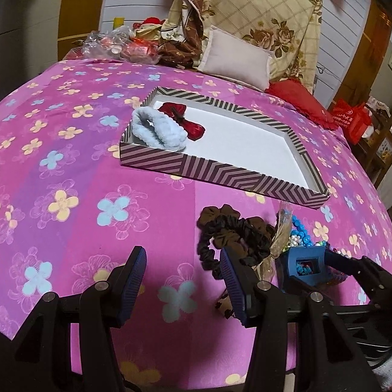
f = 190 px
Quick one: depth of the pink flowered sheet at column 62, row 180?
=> around 19 centimeters
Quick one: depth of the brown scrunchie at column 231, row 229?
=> around 18 centimeters
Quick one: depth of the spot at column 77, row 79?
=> around 40 centimeters
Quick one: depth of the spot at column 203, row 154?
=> around 28 centimeters
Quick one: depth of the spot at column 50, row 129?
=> around 24 centimeters
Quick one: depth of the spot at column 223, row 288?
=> around 16 centimeters
